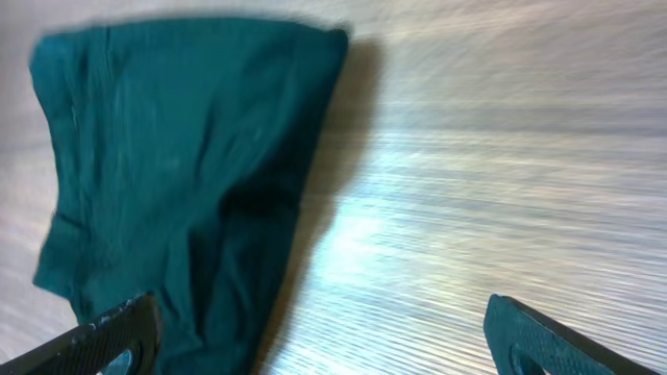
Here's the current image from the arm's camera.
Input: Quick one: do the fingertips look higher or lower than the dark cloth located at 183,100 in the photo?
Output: lower
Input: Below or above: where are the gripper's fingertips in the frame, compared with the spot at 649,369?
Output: above
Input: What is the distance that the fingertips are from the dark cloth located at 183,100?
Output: 173 mm
